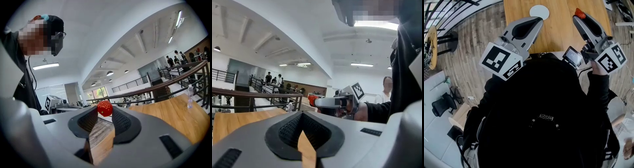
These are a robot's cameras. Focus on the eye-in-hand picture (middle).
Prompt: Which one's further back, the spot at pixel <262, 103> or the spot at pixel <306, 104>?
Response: the spot at pixel <262, 103>

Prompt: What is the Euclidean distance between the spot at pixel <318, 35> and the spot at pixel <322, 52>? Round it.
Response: 0.6m

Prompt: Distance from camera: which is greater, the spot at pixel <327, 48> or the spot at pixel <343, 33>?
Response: the spot at pixel <327, 48>

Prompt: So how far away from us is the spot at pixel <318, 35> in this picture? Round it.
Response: 2.0m

